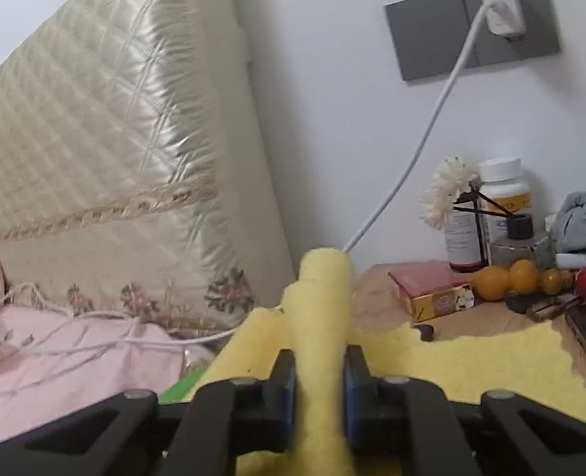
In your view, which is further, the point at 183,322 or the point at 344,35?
the point at 183,322

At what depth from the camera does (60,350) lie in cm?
54.9

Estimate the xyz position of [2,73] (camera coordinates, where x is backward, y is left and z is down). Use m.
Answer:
(-0.759, 0.554, -0.311)

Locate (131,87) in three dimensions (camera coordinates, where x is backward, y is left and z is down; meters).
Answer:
(-0.532, 0.191, -0.178)

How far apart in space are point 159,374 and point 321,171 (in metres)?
0.300

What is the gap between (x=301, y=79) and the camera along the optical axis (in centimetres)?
55.8

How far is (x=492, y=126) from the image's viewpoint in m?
0.451

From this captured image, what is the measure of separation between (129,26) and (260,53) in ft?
0.550

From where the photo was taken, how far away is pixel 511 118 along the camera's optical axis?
0.436 metres

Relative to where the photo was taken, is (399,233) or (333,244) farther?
(333,244)

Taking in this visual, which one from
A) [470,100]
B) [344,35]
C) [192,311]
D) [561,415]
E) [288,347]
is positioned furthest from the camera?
[192,311]

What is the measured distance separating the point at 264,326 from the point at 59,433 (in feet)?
0.284

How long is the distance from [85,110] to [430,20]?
443 millimetres

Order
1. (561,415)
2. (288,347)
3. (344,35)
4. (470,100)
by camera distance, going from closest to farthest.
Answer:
(561,415)
(288,347)
(470,100)
(344,35)

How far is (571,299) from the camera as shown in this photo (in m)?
0.330

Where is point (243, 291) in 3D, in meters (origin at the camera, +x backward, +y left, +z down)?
(-0.557, 0.057, 0.062)

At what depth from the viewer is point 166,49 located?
0.506 metres

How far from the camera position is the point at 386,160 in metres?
0.529

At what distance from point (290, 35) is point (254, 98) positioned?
0.094 meters

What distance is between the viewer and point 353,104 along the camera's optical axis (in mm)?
531

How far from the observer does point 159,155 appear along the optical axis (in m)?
0.534

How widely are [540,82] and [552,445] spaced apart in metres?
0.434

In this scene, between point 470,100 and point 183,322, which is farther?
point 183,322
